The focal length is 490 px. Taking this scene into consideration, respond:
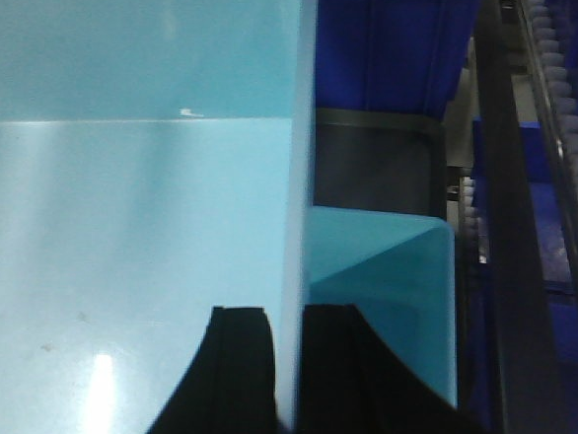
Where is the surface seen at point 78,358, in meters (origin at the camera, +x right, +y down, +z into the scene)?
(-0.086, 0.058, 0.201)

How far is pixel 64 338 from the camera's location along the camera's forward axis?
0.202 m

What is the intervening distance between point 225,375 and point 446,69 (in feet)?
1.638

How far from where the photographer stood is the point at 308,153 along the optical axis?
0.147 metres

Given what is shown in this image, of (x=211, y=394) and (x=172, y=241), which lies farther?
(x=172, y=241)

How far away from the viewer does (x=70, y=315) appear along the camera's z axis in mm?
205

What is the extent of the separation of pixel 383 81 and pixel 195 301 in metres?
0.398

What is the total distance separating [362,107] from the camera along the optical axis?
1.850 ft

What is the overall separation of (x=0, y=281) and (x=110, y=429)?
0.259 feet

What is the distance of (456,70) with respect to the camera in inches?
20.44

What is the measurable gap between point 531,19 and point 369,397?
27.98 inches

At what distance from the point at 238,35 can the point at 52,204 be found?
111 mm

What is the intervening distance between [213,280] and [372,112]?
412 millimetres

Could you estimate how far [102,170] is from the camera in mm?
217

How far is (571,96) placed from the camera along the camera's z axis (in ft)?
1.658

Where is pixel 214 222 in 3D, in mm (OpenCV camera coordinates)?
(-32, 2, 210)

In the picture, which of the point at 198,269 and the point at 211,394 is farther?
the point at 198,269

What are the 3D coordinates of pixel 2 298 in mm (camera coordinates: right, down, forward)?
(-121, 35, 207)

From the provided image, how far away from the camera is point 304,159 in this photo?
143 mm

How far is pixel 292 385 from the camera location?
0.091 m
